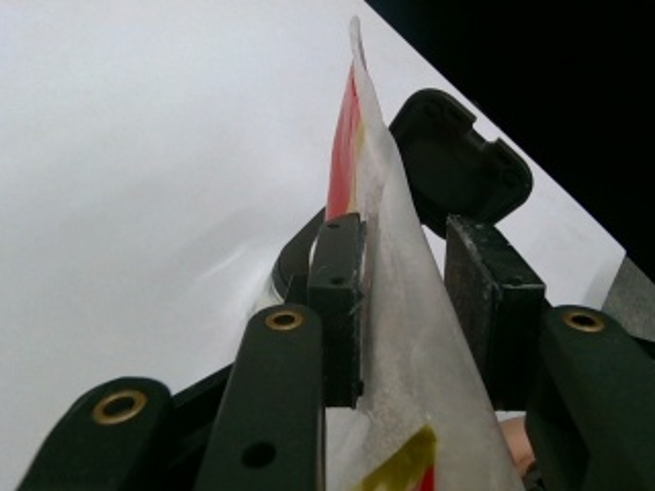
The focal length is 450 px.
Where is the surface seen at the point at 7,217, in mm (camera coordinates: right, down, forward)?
(-183, -16, 268)

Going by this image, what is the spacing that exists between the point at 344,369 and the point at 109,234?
9.66 inches

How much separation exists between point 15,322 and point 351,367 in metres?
0.24

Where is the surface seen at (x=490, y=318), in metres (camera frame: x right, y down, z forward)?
(0.029, 0.013, 0.078)

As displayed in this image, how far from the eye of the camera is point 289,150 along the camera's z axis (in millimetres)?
359

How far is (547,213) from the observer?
16.84 inches

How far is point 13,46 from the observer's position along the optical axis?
31.8 cm

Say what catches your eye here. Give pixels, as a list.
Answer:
- pouch [391,307]

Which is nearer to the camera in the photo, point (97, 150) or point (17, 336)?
point (17, 336)

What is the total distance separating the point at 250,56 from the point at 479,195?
265 millimetres

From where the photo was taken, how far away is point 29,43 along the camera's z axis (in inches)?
12.71

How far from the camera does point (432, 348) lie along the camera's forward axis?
0.07 m

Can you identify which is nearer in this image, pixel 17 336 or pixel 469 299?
pixel 469 299

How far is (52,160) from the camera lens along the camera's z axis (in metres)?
0.29

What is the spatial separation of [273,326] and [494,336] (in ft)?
0.13

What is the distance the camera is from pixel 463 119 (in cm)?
19.6

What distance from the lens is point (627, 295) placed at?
55.43 inches

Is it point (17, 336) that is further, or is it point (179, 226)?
point (179, 226)
